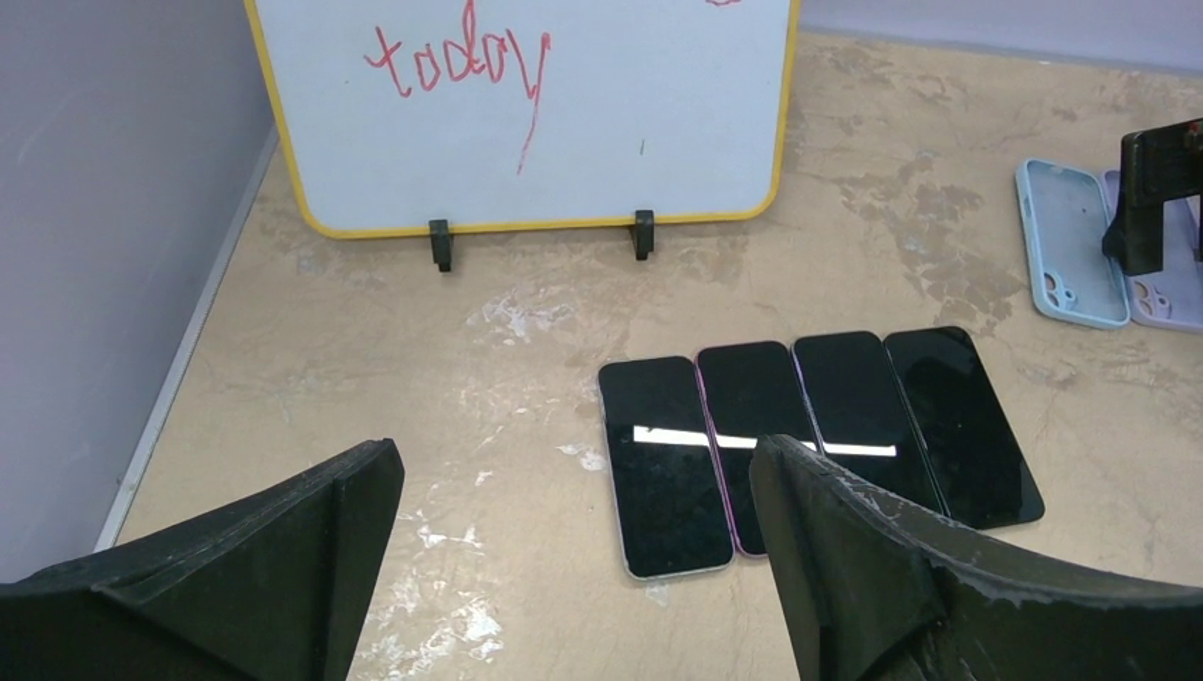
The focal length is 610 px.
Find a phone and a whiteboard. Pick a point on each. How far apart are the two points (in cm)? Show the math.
Phone: at (674, 531), depth ≈ 38.6 cm
Whiteboard: at (487, 114), depth ≈ 41.0 cm
Difference in the image plane ≈ 30.0 cm
Depth difference = 41.0 − 38.6 = 2.4 cm
Straight-line distance = √(difference in the image plane² + depth difference²) = √(30.0² + 2.4²) = 30.1 cm
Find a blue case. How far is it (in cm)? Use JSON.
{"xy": [1080, 297], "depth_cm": 48.0}
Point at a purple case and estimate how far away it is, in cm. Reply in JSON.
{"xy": [1163, 291], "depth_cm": 48.7}
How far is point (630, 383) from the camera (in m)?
0.426
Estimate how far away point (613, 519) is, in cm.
39.4
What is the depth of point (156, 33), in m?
0.411
